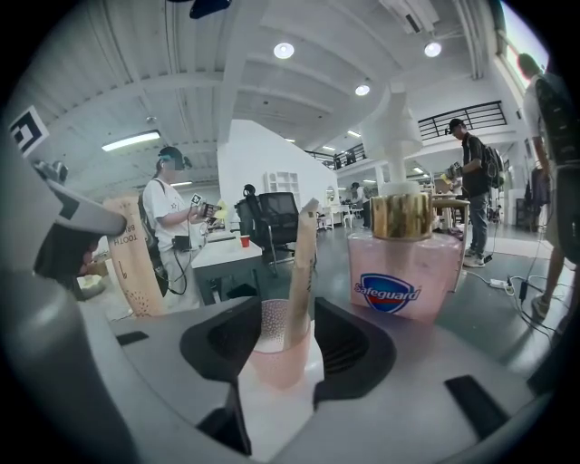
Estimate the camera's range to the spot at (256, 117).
5229 millimetres
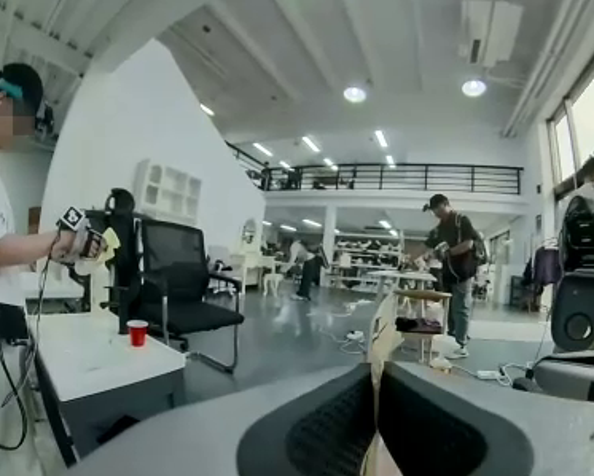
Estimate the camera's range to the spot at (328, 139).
7142 millimetres
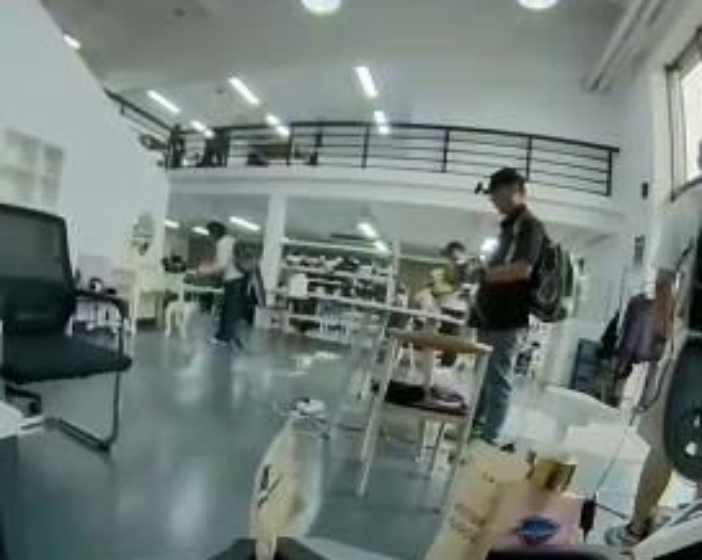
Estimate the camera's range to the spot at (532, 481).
263 millimetres
